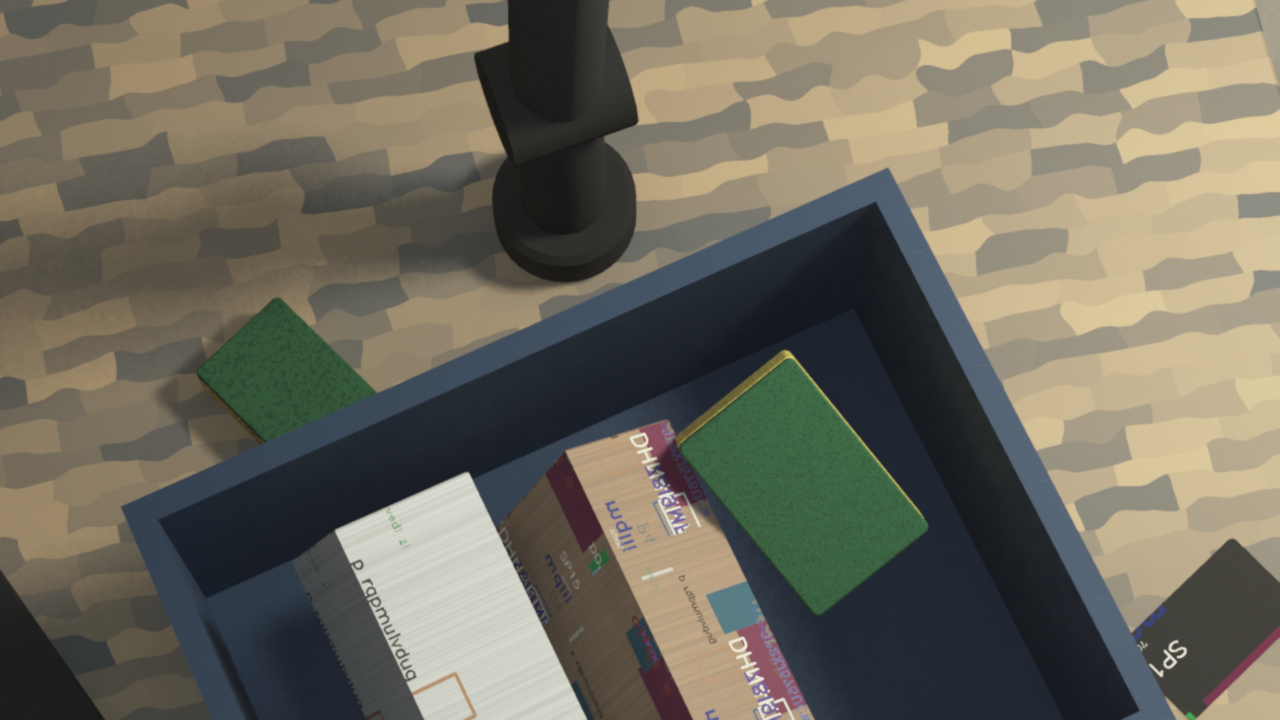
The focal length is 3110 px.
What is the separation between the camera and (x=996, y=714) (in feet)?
5.217

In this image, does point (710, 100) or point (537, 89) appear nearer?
point (537, 89)

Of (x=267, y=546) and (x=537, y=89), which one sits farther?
(x=267, y=546)

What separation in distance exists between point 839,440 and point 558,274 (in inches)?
9.59

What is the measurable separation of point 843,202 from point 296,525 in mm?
321

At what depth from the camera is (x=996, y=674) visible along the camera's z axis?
1596 millimetres

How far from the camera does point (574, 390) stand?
5.121 feet

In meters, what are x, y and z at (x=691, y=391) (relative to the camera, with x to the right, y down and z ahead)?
(0.027, 0.017, 1.641)

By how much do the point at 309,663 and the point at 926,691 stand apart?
31.7 cm

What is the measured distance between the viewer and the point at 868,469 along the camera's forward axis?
1.465m

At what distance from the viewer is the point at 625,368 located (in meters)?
1.565

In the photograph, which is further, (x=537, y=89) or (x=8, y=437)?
(x=8, y=437)

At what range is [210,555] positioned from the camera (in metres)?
1.541

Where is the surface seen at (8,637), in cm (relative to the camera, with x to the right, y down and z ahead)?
(-32.4, 14.3, 159.6)

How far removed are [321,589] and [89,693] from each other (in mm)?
213

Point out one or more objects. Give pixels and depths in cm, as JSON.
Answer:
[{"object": "sponge", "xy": [801, 483], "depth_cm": 146.5}]

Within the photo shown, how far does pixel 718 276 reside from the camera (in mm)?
1492

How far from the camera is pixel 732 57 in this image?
1700 mm
